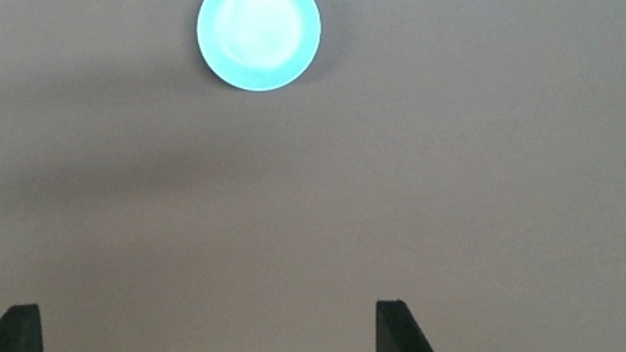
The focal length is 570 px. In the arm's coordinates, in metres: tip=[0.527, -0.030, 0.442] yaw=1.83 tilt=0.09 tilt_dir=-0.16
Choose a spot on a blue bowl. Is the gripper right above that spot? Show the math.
Blue bowl: at (261, 28)
Going straight down, the gripper lands at: (247, 81)
Offset right in the image ≈ 0.015 m
Offset up in the image ≈ 0.051 m
Image right, in the arm's axes = (cos(yaw), sin(yaw)) = (cos(1.83), sin(1.83)) = (-0.256, 0.967)
Image up, in the arm's axes = (-sin(yaw), cos(yaw)) = (-0.967, -0.256)
Move = offset right × image right + offset up × image up = 0.015 × (-0.256, 0.967) + 0.051 × (-0.967, -0.256) = (-0.053, 0.001) m
Target = tip + move = (0.527, -0.030) + (-0.053, 0.001) = (0.474, -0.029) m
Length of the move = √((-0.053)² + 0.001²) = 0.053 m
Lined up (within 0.02 m)? 0.053 ≥ 0.02, so no
